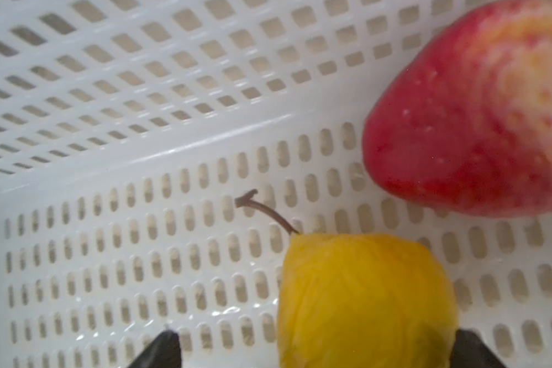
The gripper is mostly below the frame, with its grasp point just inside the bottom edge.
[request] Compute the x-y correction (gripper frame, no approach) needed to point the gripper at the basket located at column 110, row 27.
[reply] 56 millimetres to the left, 68 millimetres up
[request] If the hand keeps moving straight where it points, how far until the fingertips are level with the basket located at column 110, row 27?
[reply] 46 millimetres
